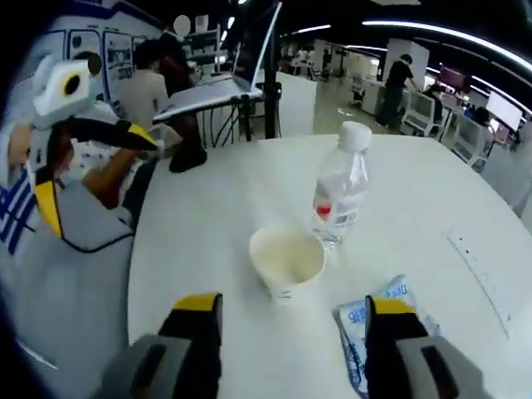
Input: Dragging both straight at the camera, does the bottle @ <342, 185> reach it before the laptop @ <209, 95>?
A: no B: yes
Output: B
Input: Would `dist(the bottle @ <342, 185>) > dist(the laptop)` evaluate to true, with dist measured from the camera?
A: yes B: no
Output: B
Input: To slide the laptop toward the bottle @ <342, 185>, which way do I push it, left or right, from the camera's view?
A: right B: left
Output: A
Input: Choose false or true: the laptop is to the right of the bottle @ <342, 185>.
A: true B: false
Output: B
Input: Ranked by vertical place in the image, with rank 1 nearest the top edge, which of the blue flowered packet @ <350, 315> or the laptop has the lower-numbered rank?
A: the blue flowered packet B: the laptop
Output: B
